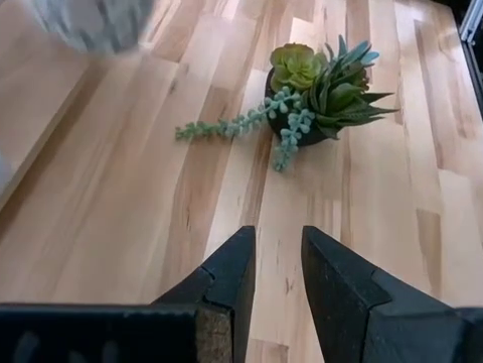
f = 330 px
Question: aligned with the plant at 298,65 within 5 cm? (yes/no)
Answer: no

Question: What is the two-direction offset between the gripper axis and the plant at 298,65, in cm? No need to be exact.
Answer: right 4 cm / up 6 cm

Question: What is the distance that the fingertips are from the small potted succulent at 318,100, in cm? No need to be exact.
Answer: 23 cm

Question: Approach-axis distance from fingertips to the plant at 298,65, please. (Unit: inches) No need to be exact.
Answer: 10 in

